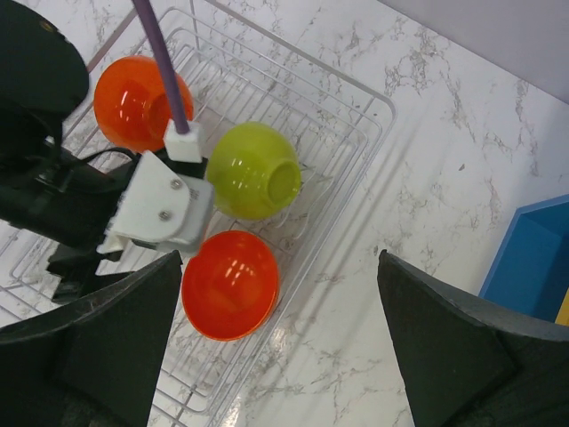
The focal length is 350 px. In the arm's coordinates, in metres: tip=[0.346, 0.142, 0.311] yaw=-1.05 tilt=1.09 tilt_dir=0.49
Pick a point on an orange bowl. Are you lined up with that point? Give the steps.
Orange bowl: pixel (229, 282)
Where the gripper would land if lowered straight down: (267, 282)
Gap right in the picture: about -0.043 m
Gap up in the picture: about 0.000 m
Picture right, in the arm's axes = (cos(yaw), sin(yaw)) = (cos(-1.05), sin(-1.05)) = (0.498, -0.867)
Picture up, in the arm's axes = (-sin(yaw), cos(yaw)) = (0.867, 0.498)
Move = gap right * picture right + gap up * picture up = -0.043 * (0.498, -0.867) + 0.000 * (0.867, 0.498) = (-0.021, 0.037) m
Goal = tip + move = (0.346, 0.142) + (-0.021, 0.037) = (0.325, 0.179) m
Length of the move = sqrt((-0.021)^2 + 0.037^2) = 0.043 m
Lined up (within 0.02 m)? 0.043 >= 0.02, so no
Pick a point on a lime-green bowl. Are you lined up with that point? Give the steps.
Lime-green bowl: pixel (253, 173)
Where the gripper would land if lowered straight down: (267, 282)
Gap right in the picture: about -0.016 m
Gap up in the picture: about 0.105 m
Picture right, in the arm's axes = (cos(yaw), sin(yaw)) = (cos(-1.05), sin(-1.05)) = (0.498, -0.867)
Picture up, in the arm's axes = (-sin(yaw), cos(yaw)) = (0.867, 0.498)
Move = gap right * picture right + gap up * picture up = -0.016 * (0.498, -0.867) + 0.105 * (0.867, 0.498) = (0.083, 0.066) m
Goal = tip + move = (0.346, 0.142) + (0.083, 0.066) = (0.429, 0.208) m
Length of the move = sqrt(0.083^2 + 0.066^2) = 0.106 m
Lined up (within 0.02 m)? 0.106 >= 0.02, so no
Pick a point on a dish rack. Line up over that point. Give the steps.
Dish rack: pixel (244, 75)
Where the gripper would land if lowered straight down: (267, 282)
Gap right in the picture: about -0.035 m
Gap up in the picture: about 0.290 m
Picture right, in the arm's axes = (cos(yaw), sin(yaw)) = (cos(-1.05), sin(-1.05)) = (0.498, -0.867)
Picture up, in the arm's axes = (-sin(yaw), cos(yaw)) = (0.867, 0.498)
Move = gap right * picture right + gap up * picture up = -0.035 * (0.498, -0.867) + 0.290 * (0.867, 0.498) = (0.234, 0.175) m
Goal = tip + move = (0.346, 0.142) + (0.234, 0.175) = (0.580, 0.317) m
Length of the move = sqrt(0.234^2 + 0.175^2) = 0.292 m
Lined up to begin with (within 0.02 m)? 0.292 >= 0.02, so no
